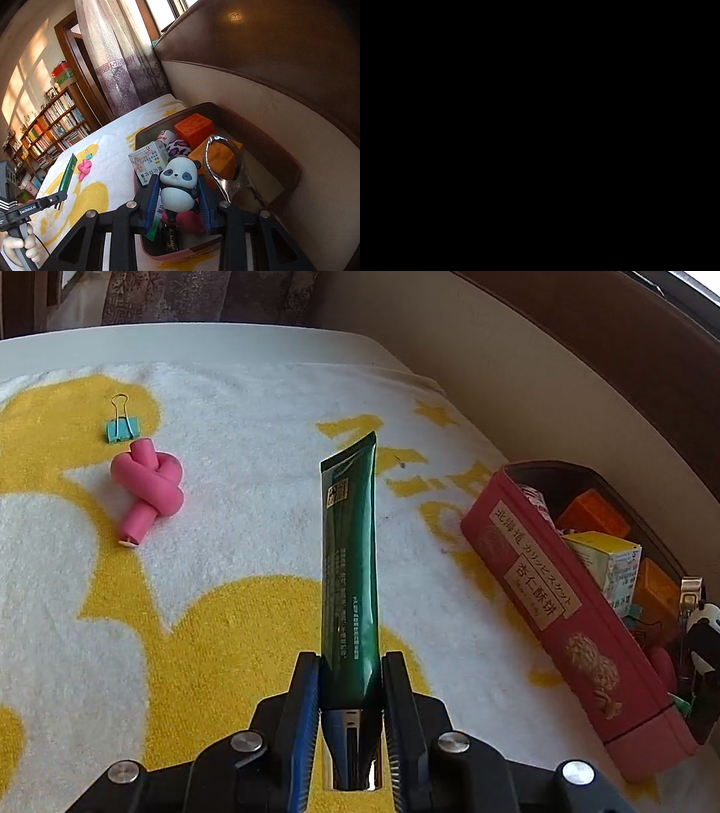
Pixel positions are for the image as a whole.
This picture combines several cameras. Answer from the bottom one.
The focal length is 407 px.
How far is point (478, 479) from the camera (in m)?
0.365
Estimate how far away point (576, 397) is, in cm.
36.6
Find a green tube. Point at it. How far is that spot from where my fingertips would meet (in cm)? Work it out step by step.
Where the fingertips would meet: at (350, 664), depth ~ 13.1 cm
Green tube: at (349, 556), depth ~ 12.6 cm
Forward = object depth - fingertip depth = 12.6 - 13.1 = -0.5 cm
Right of the fingertips ~ 0.0 cm
Down from the fingertips ~ -3.5 cm
Straight-line distance = sqrt(forward**2 + right**2 + down**2) = sqrt((-0.5)**2 + 0.0**2 + (-3.5)**2) = 3.5 cm
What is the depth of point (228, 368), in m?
0.370
